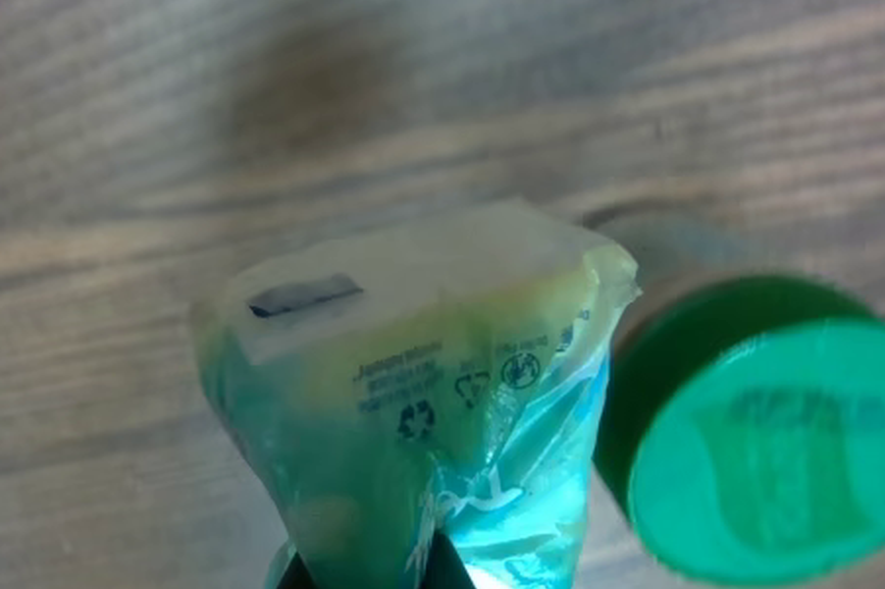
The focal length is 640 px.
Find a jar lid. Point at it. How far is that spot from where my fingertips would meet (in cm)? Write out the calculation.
Where the fingertips would meet: at (358, 568), depth: about 9.5 cm
Jar lid: at (783, 432), depth: about 12.3 cm
Forward = object depth - fingertip depth = 12.3 - 9.5 = 2.8 cm
Right of the fingertips: about 8.3 cm
Down from the fingertips: about -1.6 cm
Total distance = sqrt(forward^2 + right^2 + down^2) = sqrt(2.8^2 + 8.3^2 + (-1.6)^2) = 8.9 cm
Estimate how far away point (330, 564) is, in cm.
6.8
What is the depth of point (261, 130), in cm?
17.6
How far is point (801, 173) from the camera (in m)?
0.183
